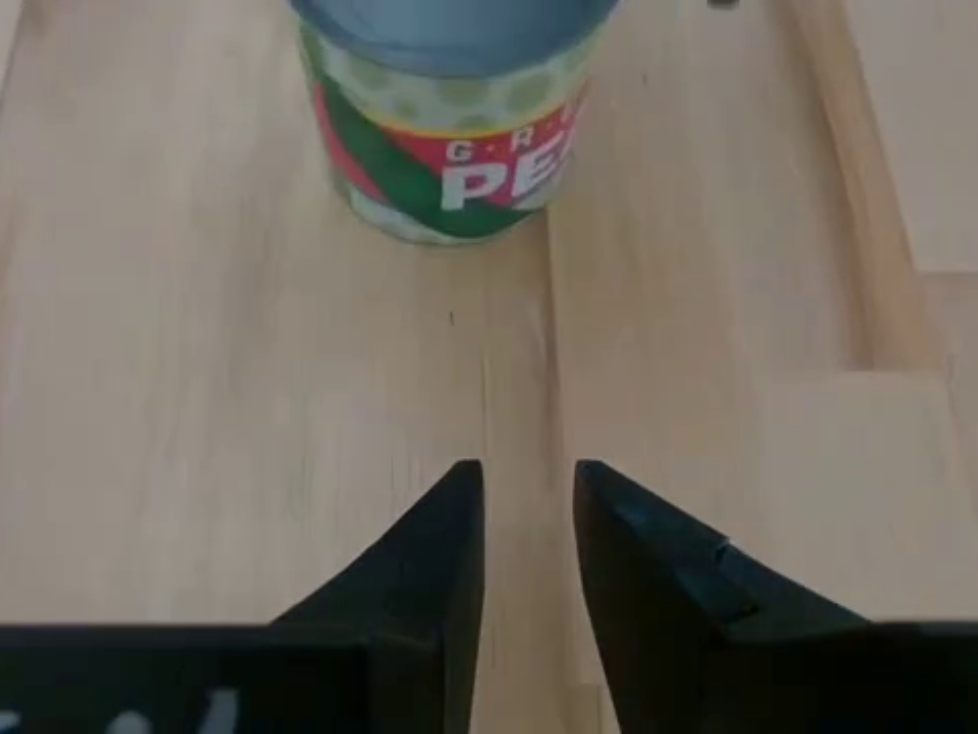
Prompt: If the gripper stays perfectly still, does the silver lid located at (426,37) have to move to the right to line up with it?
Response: Yep

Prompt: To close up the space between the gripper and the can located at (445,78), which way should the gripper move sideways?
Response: left

